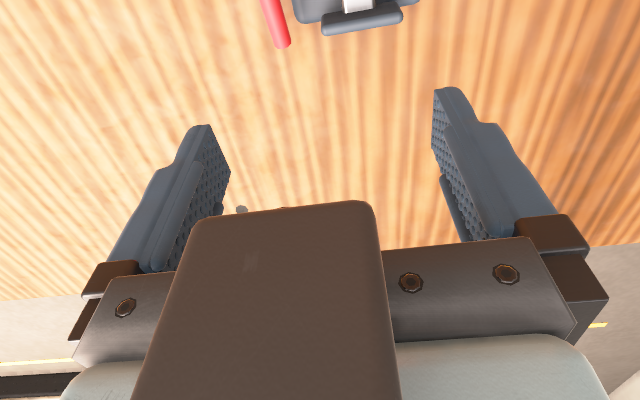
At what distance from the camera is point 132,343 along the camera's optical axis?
0.227 feet

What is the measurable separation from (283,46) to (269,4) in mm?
40

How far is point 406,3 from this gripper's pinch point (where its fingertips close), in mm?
231

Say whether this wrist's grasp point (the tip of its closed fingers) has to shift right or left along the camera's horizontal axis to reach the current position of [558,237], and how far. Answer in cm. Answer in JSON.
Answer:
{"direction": "right", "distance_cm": 5.3}

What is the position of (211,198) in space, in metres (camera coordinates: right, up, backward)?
(-0.045, 0.001, -0.144)

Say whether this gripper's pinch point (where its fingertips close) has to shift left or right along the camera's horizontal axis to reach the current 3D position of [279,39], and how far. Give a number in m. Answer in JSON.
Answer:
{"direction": "left", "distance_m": 0.036}

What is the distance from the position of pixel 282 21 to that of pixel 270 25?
10 mm

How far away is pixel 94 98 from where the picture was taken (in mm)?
413

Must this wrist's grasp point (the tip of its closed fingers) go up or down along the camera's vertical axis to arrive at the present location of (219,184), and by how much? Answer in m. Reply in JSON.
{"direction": "down", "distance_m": 0.023}

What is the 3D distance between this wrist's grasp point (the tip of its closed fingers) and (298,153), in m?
0.31

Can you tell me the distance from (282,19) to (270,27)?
1.2cm

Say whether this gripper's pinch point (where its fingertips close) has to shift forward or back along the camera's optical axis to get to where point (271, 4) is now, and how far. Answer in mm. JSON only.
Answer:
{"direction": "forward", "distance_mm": 112}

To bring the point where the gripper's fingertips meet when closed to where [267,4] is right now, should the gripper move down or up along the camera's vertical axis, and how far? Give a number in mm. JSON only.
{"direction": "up", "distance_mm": 121}

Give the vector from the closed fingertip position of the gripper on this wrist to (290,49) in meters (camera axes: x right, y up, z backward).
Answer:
(-0.033, 0.131, -0.215)

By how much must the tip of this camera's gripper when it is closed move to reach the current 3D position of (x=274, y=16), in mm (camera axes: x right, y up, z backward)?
(-37, 117, -121)

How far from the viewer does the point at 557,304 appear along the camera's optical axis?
0.06m

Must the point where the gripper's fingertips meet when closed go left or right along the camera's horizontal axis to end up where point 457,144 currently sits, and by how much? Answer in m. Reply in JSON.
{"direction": "right", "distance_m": 0.043}

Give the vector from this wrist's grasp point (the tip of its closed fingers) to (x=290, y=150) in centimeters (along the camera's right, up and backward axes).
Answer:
(-4.0, 3.6, -30.7)

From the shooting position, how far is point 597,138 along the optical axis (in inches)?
17.52

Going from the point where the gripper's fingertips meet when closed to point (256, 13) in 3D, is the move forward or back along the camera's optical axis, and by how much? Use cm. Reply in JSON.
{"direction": "forward", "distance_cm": 19.1}
